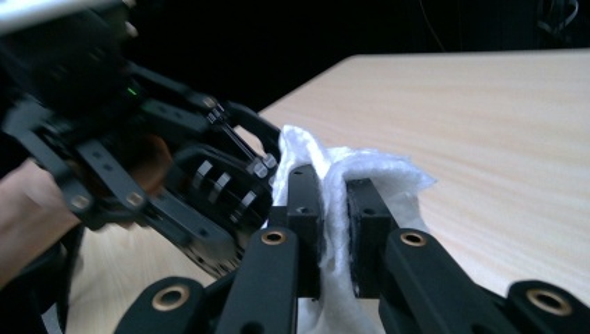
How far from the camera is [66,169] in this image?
0.136 metres

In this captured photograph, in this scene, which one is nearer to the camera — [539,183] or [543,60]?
[539,183]

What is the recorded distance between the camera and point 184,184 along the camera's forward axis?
141mm

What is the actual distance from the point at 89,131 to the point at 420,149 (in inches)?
11.06

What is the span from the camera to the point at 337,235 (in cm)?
8.1

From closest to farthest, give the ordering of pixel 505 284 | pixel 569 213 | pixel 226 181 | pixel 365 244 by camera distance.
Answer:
pixel 365 244
pixel 226 181
pixel 505 284
pixel 569 213

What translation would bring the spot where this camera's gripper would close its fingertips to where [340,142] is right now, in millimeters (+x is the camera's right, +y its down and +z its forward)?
(48, -37, 265)

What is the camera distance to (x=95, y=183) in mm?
145

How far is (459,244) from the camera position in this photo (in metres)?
0.209

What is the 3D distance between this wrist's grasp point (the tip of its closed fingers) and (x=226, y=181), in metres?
0.045

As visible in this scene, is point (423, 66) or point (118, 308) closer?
point (118, 308)

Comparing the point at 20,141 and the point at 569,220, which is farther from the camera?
the point at 569,220

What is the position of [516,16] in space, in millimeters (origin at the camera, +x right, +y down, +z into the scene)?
(849, -576, 1145)

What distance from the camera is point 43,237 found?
0.229 m

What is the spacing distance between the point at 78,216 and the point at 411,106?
1.206ft

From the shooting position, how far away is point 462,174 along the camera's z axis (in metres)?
0.260

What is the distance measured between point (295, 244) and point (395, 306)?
25 mm

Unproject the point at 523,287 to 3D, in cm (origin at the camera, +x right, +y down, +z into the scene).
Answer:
(4.1, 2.2, 5.4)

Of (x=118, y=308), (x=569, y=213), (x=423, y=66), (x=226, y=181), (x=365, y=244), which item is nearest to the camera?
(x=365, y=244)

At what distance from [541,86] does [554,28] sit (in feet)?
3.975

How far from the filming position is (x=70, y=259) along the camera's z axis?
367 millimetres

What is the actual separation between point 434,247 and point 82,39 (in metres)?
0.160

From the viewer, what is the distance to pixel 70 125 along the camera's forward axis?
14.5 centimetres

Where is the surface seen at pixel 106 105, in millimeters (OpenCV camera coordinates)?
(-98, -32, 157)

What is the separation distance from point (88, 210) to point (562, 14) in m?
1.628

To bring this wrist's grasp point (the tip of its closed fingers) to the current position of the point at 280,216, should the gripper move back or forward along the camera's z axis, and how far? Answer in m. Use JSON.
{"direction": "back", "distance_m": 0.028}

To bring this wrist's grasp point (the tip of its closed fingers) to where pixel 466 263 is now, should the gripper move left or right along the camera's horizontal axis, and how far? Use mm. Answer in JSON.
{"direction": "right", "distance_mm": 103}
